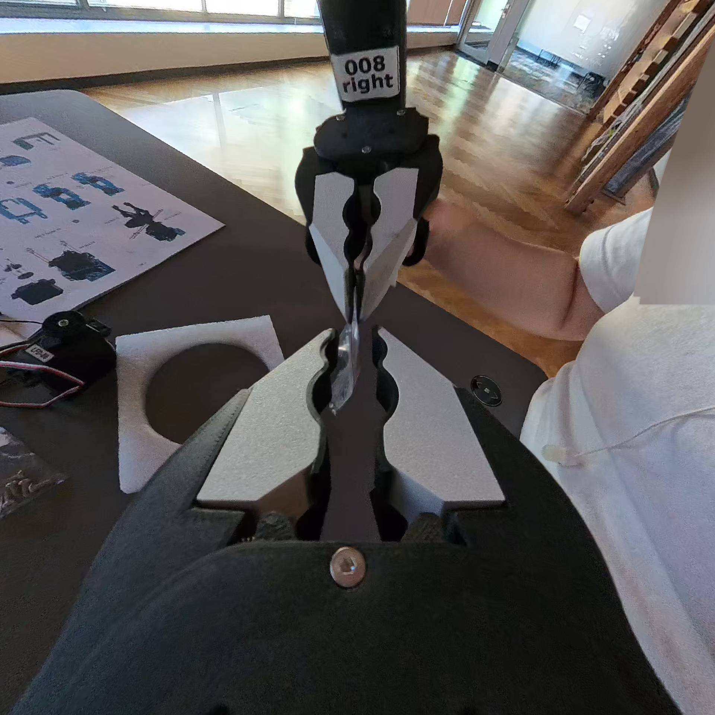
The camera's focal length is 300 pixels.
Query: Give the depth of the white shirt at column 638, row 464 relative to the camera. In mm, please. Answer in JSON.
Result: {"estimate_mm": 189}
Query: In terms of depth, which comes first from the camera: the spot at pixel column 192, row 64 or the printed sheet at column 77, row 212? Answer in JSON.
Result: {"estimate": "printed sheet at column 77, row 212"}
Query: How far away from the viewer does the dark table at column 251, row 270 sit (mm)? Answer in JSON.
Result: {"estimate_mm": 318}
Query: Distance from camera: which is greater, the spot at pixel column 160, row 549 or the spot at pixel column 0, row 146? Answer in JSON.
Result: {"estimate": "spot at pixel column 0, row 146"}
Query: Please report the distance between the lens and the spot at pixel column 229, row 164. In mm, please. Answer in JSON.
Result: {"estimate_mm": 2337}
